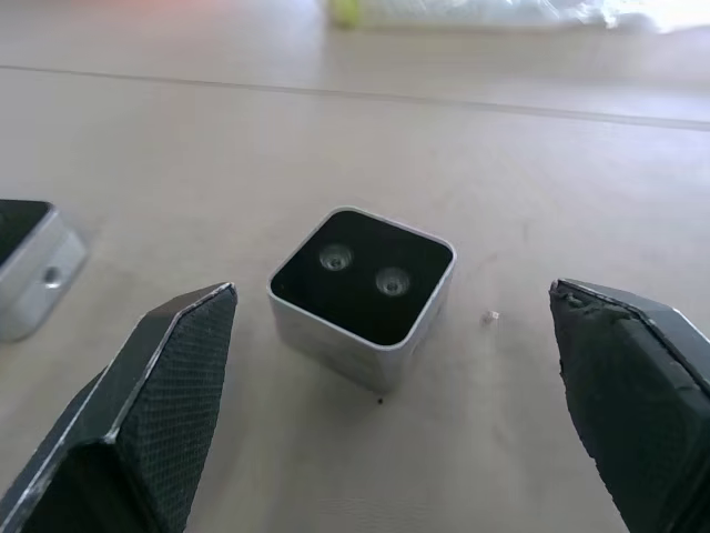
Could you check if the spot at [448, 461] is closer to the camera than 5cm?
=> no
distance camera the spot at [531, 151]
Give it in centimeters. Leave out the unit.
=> 18.6
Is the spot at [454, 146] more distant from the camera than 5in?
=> yes
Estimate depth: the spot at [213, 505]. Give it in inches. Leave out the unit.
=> 3.6
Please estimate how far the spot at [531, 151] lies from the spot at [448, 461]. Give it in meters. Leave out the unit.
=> 0.138
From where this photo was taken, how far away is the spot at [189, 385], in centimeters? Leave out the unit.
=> 7.4
